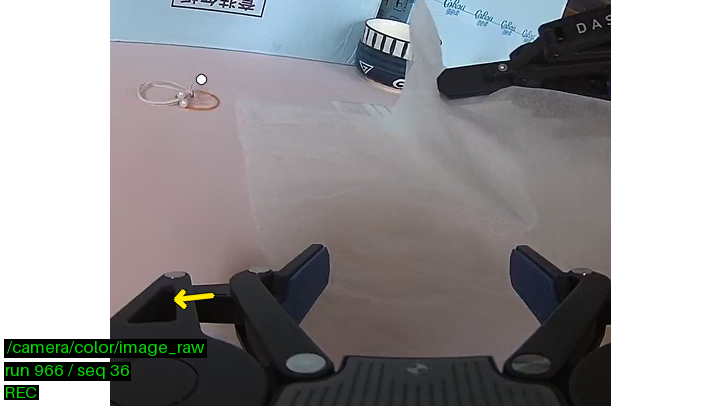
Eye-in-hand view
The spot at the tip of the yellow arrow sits 8.7 cm from the camera.
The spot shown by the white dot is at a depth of 35.8 cm.
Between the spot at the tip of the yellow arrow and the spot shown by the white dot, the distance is 33.0 cm.
